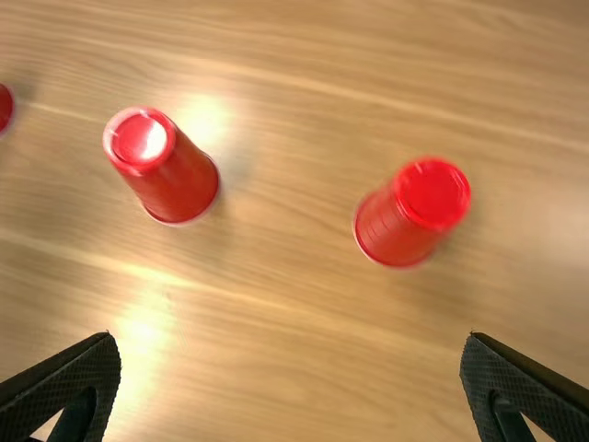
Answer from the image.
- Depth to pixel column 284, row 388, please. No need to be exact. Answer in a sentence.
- The distance between the lens and pixel column 284, row 388 is 36 cm.
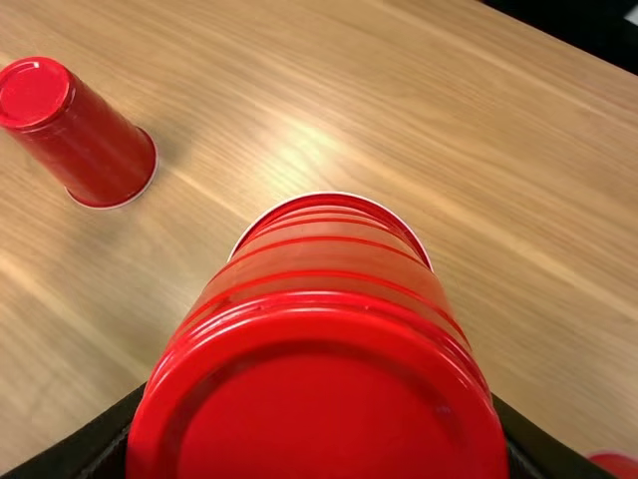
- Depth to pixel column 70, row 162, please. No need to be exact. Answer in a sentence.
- The distance between the lens and pixel column 70, row 162 is 31 cm.
